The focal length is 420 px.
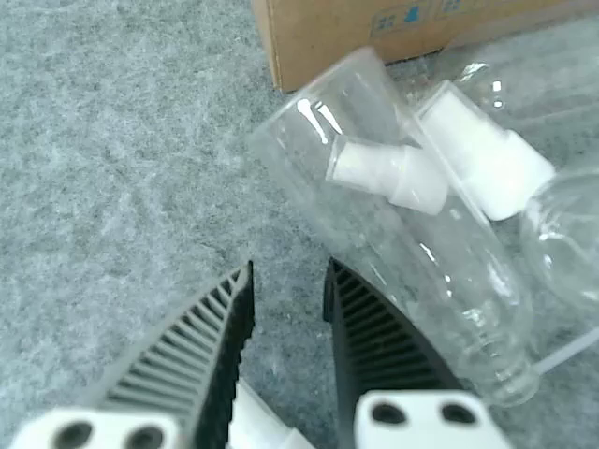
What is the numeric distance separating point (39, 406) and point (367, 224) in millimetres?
127

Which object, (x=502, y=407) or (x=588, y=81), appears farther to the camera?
(x=588, y=81)

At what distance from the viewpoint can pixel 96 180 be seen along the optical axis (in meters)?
0.16

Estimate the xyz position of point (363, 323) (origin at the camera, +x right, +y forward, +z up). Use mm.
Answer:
(16, 106, -24)

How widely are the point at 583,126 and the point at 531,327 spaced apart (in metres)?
0.08

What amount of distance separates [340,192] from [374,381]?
0.256ft

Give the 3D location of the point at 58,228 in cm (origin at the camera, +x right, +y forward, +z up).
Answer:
(-9.0, 15.9, -0.1)

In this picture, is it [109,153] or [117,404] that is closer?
[117,404]

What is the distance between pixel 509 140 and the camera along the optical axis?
0.13 meters

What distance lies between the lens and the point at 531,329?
14.0cm

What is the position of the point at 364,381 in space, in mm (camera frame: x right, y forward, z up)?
(14, 89, -33)

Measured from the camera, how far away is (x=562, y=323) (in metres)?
0.14

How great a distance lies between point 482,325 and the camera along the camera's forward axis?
0.457 feet

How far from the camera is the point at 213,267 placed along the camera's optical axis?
151 millimetres

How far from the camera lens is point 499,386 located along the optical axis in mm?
136

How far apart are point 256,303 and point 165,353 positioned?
54 millimetres

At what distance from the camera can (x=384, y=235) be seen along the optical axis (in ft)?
0.49

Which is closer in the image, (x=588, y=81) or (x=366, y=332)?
(x=366, y=332)

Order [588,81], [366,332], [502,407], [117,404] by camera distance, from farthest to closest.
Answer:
[588,81]
[502,407]
[366,332]
[117,404]

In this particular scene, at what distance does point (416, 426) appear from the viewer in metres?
0.07

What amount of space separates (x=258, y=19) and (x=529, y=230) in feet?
0.42

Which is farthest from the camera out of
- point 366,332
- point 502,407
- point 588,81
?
point 588,81

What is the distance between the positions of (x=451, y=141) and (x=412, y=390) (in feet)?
0.27
